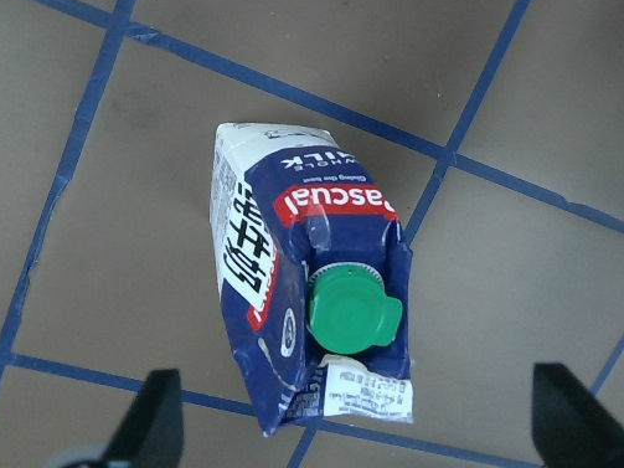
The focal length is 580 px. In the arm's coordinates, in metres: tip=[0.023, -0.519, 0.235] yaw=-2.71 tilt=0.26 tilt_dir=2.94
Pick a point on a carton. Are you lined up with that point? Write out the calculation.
Carton: pixel (315, 289)
Where the gripper would land: (314, 296)
Offset right in the picture ≈ 0.000 m
Offset up in the picture ≈ 0.001 m
Picture right, in the arm's axes = (cos(yaw), sin(yaw)) = (cos(-2.71), sin(-2.71)) = (-0.908, -0.418)
Picture up, in the arm's axes = (-sin(yaw), cos(yaw)) = (0.418, -0.908)
Move = offset right × picture right + offset up × picture up = 0.000 × (-0.908, -0.418) + 0.001 × (0.418, -0.908) = (0.000, -0.001) m
Goal = tip + move = (0.023, -0.519) + (0.000, -0.001) = (0.023, -0.520) m
Distance to move = √(0.000² + (-0.001)²) = 0.001 m
Lined up (within 0.02 m)? 0.001 < 0.02, so yes
